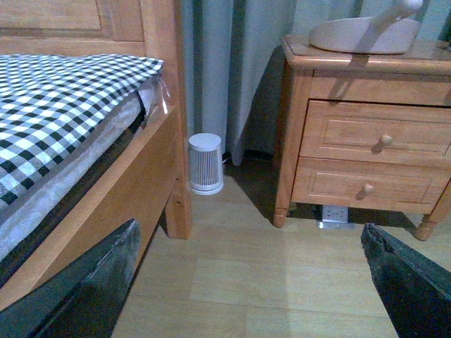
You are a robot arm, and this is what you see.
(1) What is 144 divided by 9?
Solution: 16
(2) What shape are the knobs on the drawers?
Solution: Round
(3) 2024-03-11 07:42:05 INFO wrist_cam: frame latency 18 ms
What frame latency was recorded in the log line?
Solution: The recorded frame latency was 18 ms.
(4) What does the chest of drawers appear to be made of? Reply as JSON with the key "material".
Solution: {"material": "wood"}
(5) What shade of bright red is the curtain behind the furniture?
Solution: It's blue-grey, not red.
(6) How far does the hand need to go straight ahead to be even with the black-and-white checked cover at (x=57, y=105) in mm? Tell me briefly.
Solution: 204 mm or so.
